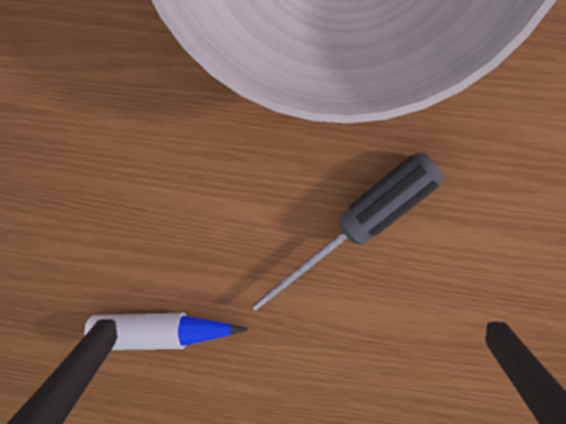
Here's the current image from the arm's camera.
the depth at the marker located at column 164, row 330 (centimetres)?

26.6 centimetres

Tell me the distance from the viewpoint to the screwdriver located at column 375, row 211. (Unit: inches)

9.2 inches

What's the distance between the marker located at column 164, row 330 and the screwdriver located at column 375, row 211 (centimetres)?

12.6 centimetres

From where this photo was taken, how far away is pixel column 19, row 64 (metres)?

0.253 metres

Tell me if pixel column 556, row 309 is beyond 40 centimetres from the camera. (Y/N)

N

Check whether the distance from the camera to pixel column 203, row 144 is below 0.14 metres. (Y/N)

N

